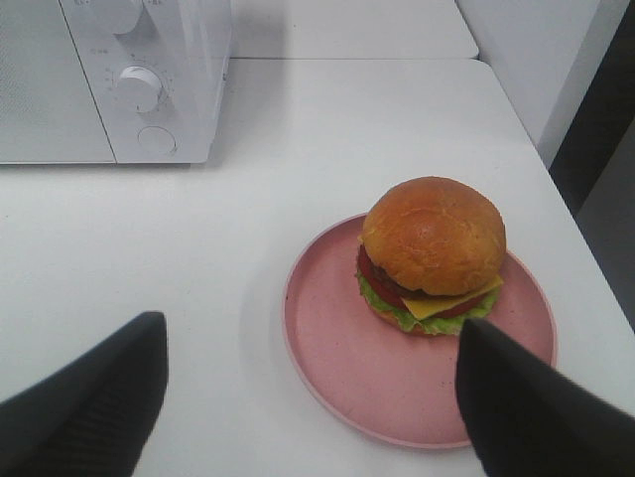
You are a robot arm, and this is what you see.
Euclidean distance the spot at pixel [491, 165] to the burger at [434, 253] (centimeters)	24
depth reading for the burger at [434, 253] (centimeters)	34
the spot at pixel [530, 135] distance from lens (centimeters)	58
